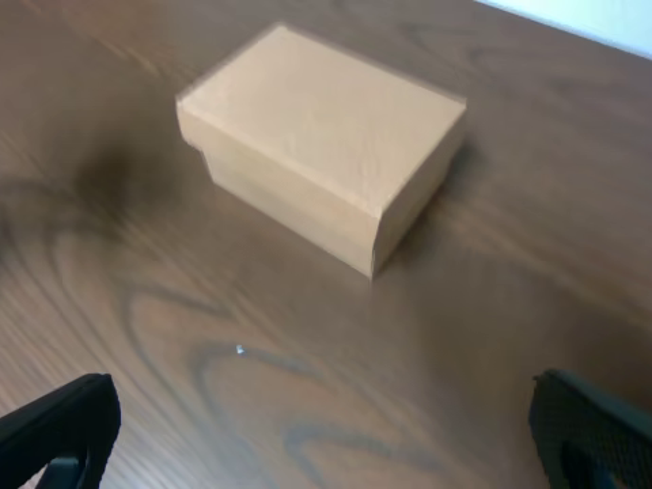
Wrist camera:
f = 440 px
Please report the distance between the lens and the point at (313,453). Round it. 0.32 m.
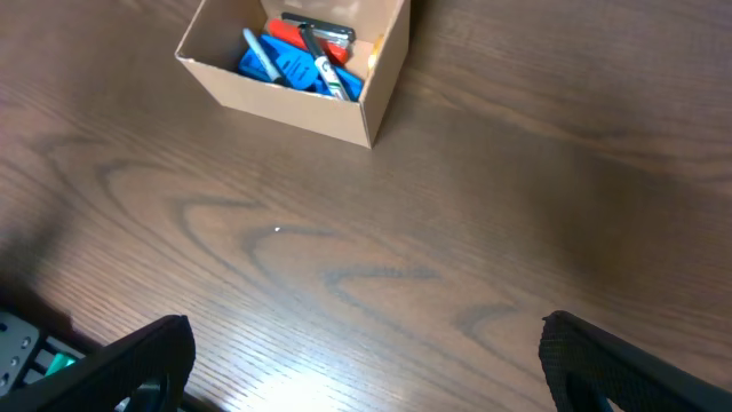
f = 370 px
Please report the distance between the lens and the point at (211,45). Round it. 0.39 m.
